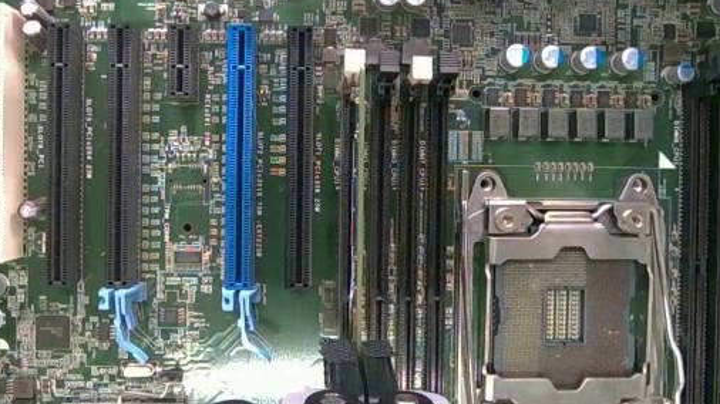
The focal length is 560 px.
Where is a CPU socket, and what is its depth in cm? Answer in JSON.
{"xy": [565, 325], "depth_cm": 20.1}
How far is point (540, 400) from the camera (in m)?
0.20
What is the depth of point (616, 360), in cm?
20.2
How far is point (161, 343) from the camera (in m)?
0.20
